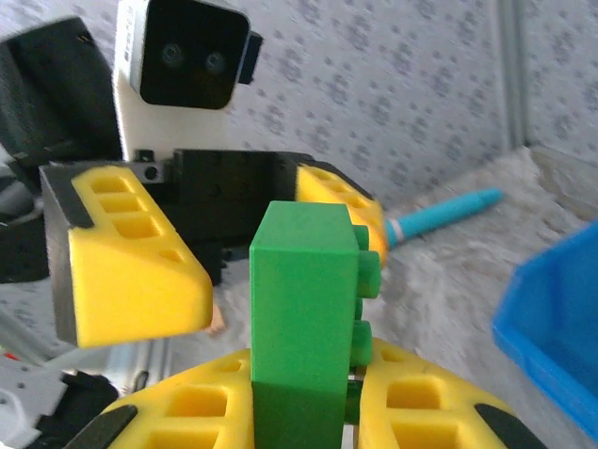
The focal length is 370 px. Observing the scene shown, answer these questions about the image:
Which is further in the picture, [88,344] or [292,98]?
[292,98]

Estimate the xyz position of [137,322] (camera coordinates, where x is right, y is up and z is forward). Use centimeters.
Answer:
(-4.2, -2.5, 9.5)

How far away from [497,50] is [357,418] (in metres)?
0.724

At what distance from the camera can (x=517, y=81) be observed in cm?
63.2

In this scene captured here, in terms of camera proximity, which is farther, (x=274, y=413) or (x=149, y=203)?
(x=149, y=203)

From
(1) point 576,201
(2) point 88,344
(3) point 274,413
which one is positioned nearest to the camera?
(3) point 274,413

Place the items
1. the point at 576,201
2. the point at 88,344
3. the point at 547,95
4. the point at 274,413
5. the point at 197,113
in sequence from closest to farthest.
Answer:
the point at 274,413 → the point at 88,344 → the point at 197,113 → the point at 576,201 → the point at 547,95

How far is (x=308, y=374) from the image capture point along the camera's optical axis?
7.0cm

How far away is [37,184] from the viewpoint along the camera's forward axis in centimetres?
21.2

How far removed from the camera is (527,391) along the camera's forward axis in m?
0.352

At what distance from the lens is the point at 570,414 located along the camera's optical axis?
30.0cm

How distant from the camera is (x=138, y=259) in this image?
3.59 inches

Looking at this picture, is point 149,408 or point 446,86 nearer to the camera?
point 149,408

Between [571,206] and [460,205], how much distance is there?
0.143 m

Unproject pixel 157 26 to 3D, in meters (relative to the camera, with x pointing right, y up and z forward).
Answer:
(-0.051, 0.071, 0.131)

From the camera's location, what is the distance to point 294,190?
18.2 centimetres

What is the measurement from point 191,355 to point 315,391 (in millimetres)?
560

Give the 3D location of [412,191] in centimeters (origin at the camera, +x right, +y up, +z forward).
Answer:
(22.3, 6.5, 72.5)

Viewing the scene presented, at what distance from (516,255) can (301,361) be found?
19.79 inches

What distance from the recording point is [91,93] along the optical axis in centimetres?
19.5

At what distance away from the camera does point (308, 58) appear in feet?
1.860

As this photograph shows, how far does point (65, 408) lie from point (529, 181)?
2.280 feet

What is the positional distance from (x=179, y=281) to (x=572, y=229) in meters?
0.549
